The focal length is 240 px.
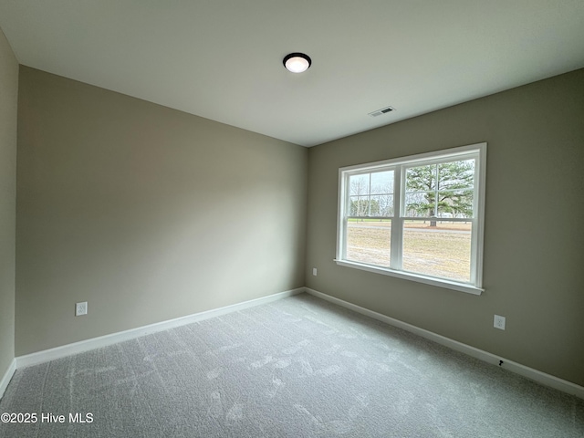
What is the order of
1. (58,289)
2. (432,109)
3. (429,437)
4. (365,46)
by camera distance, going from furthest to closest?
(432,109) → (58,289) → (365,46) → (429,437)

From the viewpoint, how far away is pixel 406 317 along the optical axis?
2914 mm

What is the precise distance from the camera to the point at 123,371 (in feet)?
6.57

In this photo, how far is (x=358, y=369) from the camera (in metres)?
2.13

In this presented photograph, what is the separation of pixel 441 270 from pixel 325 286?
1753 mm

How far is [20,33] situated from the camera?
65.5 inches

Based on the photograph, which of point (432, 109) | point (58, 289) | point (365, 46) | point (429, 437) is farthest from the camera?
point (432, 109)

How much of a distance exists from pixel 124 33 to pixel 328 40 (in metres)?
1.40

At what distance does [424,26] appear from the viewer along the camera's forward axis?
5.04ft

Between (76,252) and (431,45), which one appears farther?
(76,252)

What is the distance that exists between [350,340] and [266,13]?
2.93 meters

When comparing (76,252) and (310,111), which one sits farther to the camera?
(310,111)

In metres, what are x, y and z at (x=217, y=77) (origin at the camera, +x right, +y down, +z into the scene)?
(-0.67, -1.27, 2.16)

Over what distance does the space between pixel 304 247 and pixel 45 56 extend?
3.70m

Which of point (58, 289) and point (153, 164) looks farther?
point (153, 164)

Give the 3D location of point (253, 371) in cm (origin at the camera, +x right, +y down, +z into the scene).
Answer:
(-33, 130, 205)

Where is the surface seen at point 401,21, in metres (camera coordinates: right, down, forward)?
(0.68, -1.24, 1.51)

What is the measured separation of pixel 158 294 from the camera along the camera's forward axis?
2734 mm

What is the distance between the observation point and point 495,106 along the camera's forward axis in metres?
2.31

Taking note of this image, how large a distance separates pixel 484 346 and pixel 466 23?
2.71 metres

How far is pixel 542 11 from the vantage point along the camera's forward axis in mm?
1397

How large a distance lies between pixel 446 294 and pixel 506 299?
0.49m

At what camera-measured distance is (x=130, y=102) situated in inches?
99.4
